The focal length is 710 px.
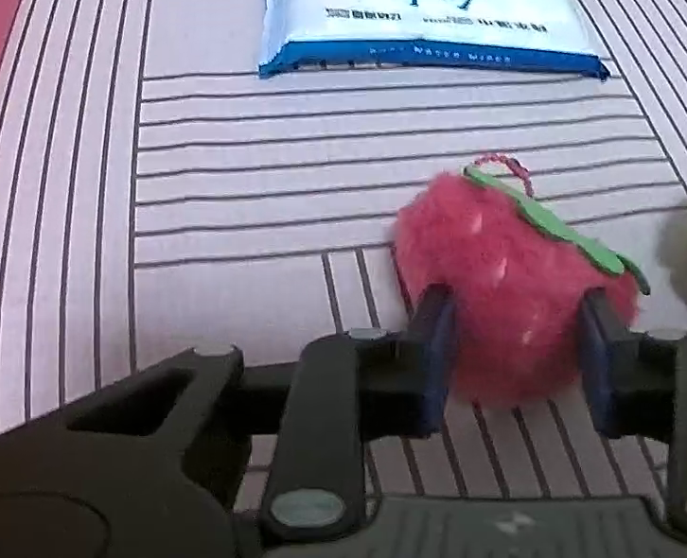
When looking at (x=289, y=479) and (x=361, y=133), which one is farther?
(x=361, y=133)

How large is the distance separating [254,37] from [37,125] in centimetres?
8.7

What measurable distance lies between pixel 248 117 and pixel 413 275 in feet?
0.31

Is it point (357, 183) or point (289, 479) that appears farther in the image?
point (357, 183)

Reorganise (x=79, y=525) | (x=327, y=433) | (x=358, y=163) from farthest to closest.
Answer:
1. (x=358, y=163)
2. (x=327, y=433)
3. (x=79, y=525)

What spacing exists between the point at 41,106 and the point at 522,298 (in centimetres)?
17.5

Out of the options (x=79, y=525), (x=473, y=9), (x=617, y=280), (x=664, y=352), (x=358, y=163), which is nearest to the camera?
(x=79, y=525)

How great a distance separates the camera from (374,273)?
20.0 cm

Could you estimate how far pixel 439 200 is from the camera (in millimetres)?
168

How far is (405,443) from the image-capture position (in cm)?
17.5

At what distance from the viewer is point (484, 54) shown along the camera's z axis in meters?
0.24

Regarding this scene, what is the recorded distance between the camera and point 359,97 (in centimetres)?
23.7

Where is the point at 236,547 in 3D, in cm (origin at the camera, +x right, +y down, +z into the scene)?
(-1.1, 2.4, 6.1)

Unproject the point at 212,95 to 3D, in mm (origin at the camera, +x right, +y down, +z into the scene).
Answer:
(-46, -60, 233)

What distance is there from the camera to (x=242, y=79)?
0.779 feet

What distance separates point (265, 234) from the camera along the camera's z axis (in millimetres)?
206

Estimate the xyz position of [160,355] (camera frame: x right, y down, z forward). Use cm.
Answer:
(-4.9, 2.1, 18.3)

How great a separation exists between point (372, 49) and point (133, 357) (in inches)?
5.13

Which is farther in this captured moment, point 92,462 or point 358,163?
point 358,163

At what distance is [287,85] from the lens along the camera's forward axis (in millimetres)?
238

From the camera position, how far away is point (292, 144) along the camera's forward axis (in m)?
0.22

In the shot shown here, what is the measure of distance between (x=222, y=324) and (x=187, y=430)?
4.24 inches
